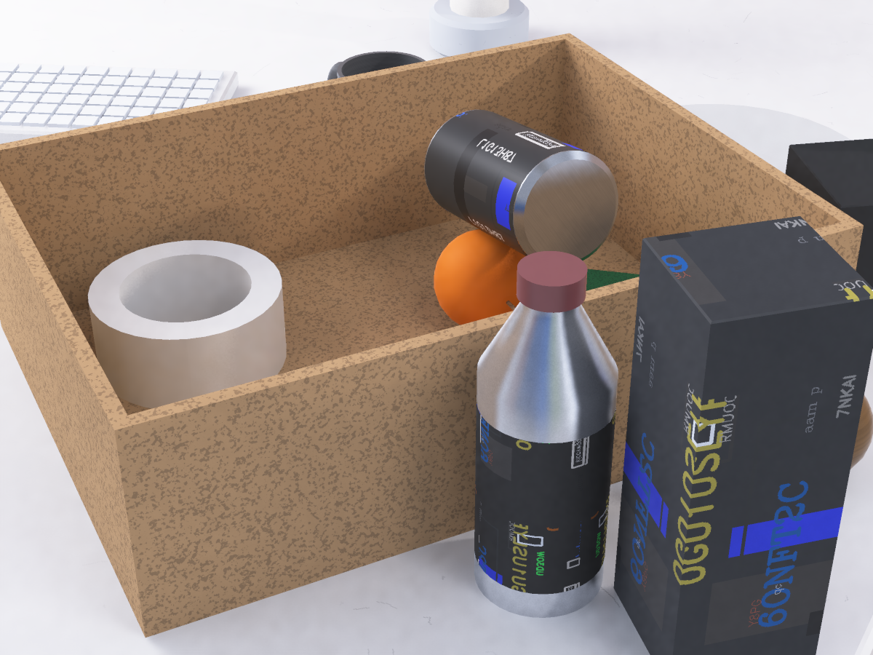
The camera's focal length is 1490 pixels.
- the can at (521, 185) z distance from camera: 31.4 in
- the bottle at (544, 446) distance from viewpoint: 25.6 in
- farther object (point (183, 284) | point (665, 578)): point (183, 284)
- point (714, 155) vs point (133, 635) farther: point (714, 155)
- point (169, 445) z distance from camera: 25.4 in
